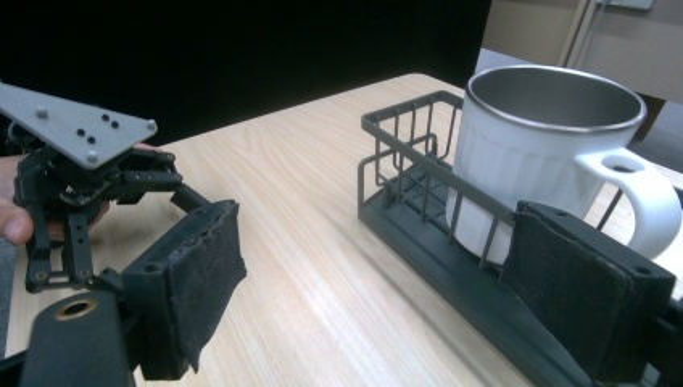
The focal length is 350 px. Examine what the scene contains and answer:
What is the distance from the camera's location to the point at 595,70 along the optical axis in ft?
4.610

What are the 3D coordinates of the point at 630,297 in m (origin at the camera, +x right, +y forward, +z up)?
(0.052, 0.062, -0.018)

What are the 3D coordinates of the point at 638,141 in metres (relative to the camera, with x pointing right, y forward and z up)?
(1.432, 1.662, 0.256)

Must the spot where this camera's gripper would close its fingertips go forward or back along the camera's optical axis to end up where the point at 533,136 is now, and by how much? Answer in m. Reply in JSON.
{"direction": "forward", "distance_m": 0.049}

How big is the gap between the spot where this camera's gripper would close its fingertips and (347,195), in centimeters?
24.7

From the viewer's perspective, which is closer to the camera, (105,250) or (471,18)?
(105,250)

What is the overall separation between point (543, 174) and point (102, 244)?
351mm

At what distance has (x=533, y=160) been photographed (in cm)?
16.8

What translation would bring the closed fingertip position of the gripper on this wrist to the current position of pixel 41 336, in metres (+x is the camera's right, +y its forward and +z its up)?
(-0.054, -0.060, -0.013)

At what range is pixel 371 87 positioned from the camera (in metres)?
0.582

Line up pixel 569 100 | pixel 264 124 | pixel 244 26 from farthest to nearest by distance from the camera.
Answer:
pixel 244 26
pixel 264 124
pixel 569 100

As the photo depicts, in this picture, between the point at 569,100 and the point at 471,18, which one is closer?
the point at 569,100

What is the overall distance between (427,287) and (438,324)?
0.104 feet

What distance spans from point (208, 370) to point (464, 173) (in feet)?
0.667

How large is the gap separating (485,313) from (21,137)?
0.347m

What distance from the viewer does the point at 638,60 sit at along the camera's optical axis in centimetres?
128.9

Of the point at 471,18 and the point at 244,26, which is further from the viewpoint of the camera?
the point at 471,18

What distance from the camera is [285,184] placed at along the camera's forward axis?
379mm

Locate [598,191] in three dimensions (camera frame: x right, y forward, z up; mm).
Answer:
(135, 182, 2)

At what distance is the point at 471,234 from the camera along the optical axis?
8.72 inches

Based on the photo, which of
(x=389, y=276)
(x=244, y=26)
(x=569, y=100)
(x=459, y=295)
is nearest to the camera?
(x=569, y=100)

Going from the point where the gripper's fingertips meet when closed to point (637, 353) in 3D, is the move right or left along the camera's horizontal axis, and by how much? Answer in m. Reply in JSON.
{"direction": "right", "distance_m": 0.047}

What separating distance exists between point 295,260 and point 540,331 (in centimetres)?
18.3

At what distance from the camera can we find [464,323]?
9.61 inches

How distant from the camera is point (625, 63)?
1.320 metres

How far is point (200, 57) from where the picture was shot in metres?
0.836

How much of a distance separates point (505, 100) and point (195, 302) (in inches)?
8.93
